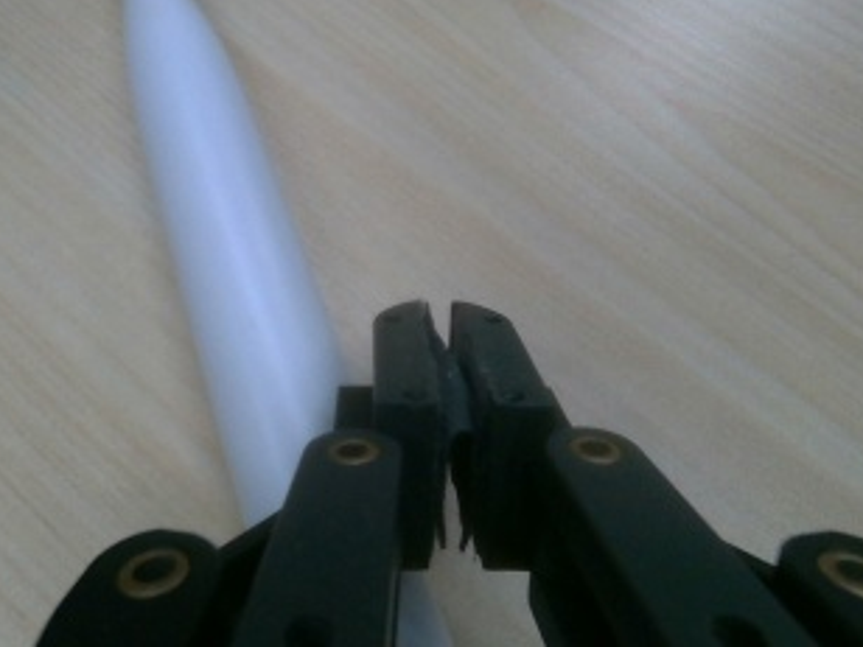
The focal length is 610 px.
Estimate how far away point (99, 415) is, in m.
0.12
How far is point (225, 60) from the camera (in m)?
0.15
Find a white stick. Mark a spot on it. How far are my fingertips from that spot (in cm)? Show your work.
Where the fingertips would meet: at (428, 346), depth: about 11.2 cm
White stick: at (250, 295), depth: about 10.4 cm
Forward = object depth - fingertip depth = 10.4 - 11.2 = -0.8 cm
Right of the fingertips: about -3.1 cm
Down from the fingertips: about -0.9 cm
Distance = sqrt(forward^2 + right^2 + down^2) = sqrt((-0.8)^2 + (-3.1)^2 + (-0.9)^2) = 3.3 cm
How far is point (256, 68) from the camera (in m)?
0.16
